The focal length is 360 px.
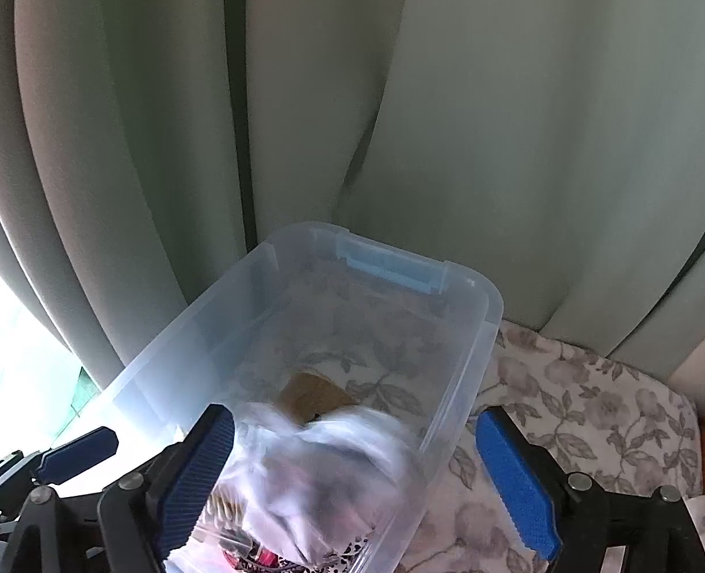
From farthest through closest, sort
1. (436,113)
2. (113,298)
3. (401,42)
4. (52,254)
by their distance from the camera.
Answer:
(436,113) > (401,42) > (113,298) > (52,254)

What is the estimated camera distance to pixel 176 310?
0.30 metres

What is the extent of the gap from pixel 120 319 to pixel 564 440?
45.7 cm

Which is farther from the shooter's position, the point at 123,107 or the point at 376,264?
the point at 376,264

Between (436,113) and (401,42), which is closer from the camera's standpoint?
(401,42)

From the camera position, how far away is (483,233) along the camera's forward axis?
14.16 inches

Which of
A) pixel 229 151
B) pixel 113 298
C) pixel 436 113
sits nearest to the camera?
pixel 113 298

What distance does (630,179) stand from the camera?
23.6 cm

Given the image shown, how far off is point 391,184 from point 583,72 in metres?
0.24

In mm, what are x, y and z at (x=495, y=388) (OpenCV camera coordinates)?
(170, 118, 380)

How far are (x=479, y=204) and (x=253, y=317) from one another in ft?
0.82

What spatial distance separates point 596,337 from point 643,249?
0.500ft

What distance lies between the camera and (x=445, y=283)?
11.48 inches

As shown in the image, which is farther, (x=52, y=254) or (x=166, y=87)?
(x=166, y=87)

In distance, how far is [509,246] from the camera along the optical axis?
35.6 cm

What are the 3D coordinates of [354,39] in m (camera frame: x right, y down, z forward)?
(0.002, -0.228, 0.267)

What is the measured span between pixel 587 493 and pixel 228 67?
1.347 feet

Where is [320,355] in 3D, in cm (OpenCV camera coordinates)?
(-3.8, 8.4, 42.2)

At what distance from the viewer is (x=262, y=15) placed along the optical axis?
249mm

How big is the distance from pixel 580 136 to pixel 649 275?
162 millimetres

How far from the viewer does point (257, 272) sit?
12.01 inches

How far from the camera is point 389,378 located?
398mm

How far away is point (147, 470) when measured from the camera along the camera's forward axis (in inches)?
2.81
